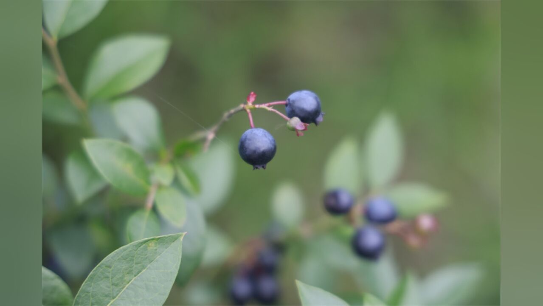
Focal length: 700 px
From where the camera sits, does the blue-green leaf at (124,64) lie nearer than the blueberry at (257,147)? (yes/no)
no
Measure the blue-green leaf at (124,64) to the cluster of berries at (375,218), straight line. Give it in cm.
~10.5 cm
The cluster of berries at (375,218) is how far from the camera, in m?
~0.258 m
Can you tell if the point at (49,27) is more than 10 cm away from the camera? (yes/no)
yes
